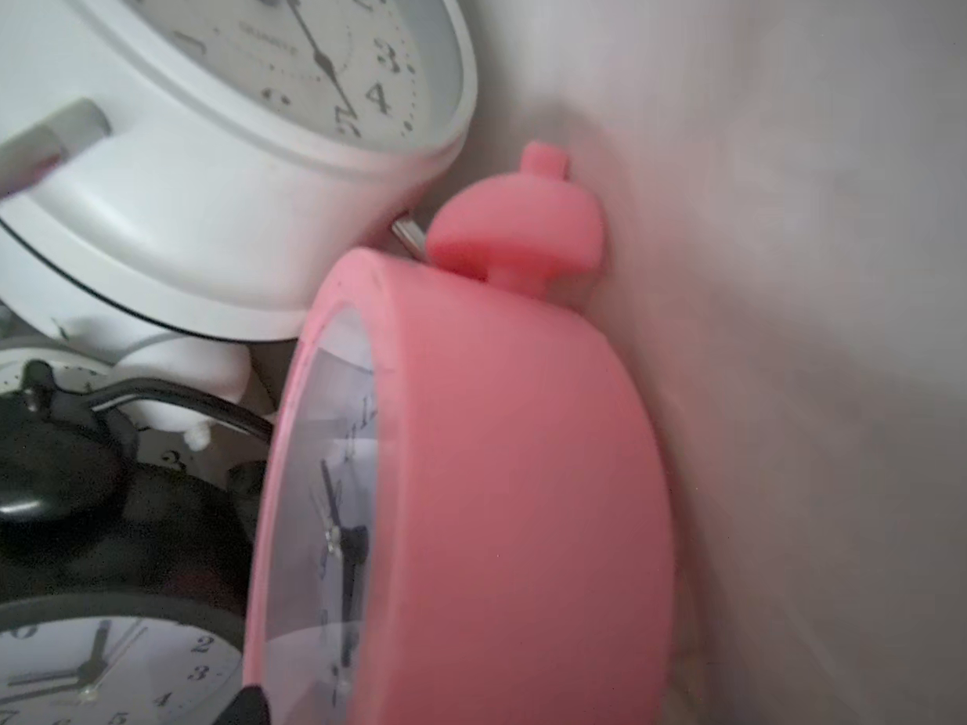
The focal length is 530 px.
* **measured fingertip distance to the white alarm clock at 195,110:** 10.9 cm
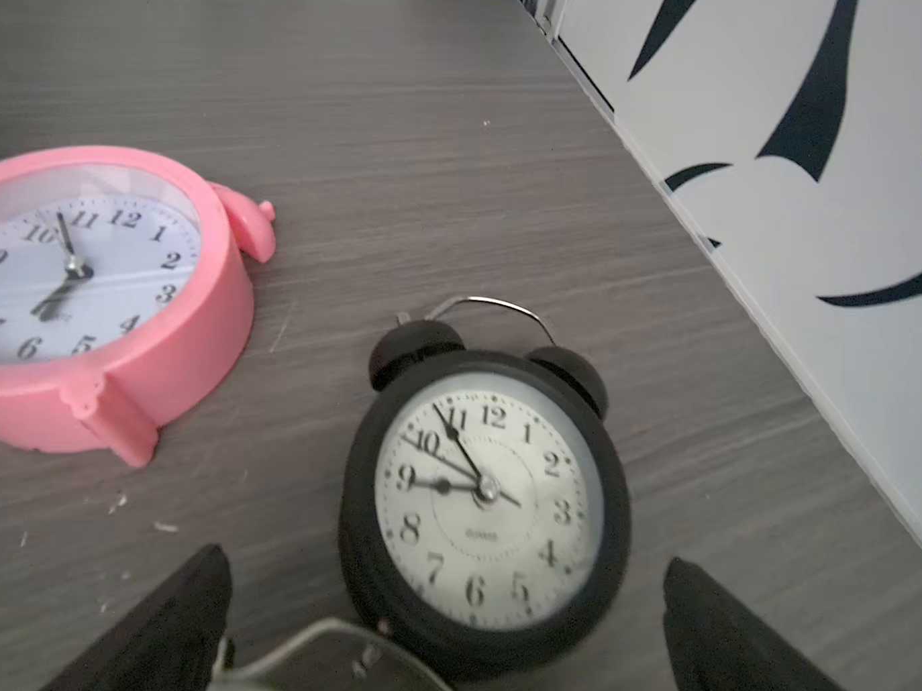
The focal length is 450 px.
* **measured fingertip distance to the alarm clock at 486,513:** 3.3 cm
